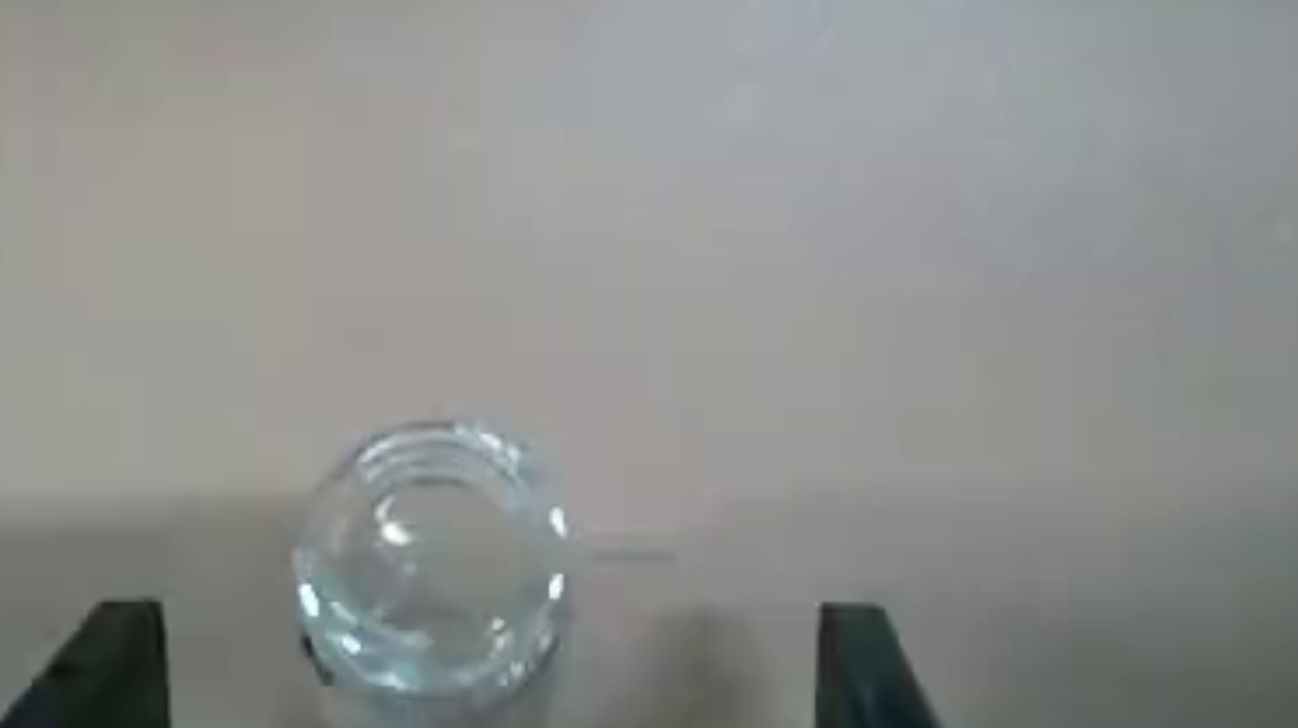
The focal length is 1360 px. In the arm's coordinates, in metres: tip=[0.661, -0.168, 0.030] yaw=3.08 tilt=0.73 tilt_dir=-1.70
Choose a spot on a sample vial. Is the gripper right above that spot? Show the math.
Sample vial: pixel (442, 656)
Where the gripper would land: (497, 641)
Error right in the image ≈ -0.005 m
Error up in the image ≈ -0.008 m
Image right, in the arm's axes = (cos(yaw), sin(yaw)) = (cos(3.08), sin(3.08)) = (-0.998, 0.062)
Image up, in the arm's axes = (-sin(yaw), cos(yaw)) = (-0.062, -0.998)
Move = error right * image right + error up * image up = -0.005 * (-0.998, 0.062) + (-0.008) * (-0.062, -0.998) = (0.005, 0.008) m
Target = tip + move = (0.661, -0.168) + (0.005, 0.008) = (0.666, -0.160) m
Length of the move = sqrt(0.005^2 + 0.008^2) = 0.009 m
Lined up (within 0.02 m)? 0.009 < 0.02, so yes
